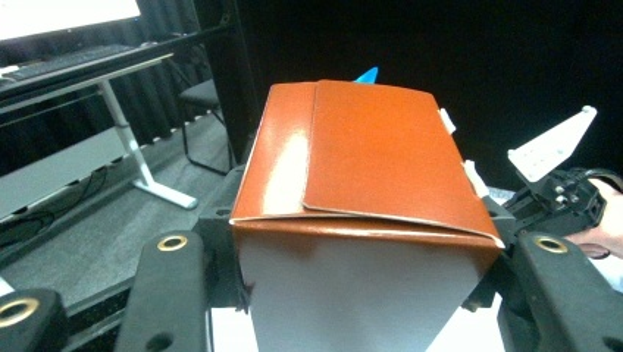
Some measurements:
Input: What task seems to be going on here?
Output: Gripping or handling a carton.
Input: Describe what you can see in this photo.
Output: A carton with a shiny orange-brown top and a pale front is held between dark gripper fingers in the middle of the view. On the left there is a desk with a light-coloured leg, a chair and a grey floor, with dark curtains behind. On the right, part of a person's hand or arm is visible near some black equipment with a white flat piece.
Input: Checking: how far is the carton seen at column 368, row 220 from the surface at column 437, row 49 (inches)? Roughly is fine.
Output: 43
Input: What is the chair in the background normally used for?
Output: It is normally used for sitting on.
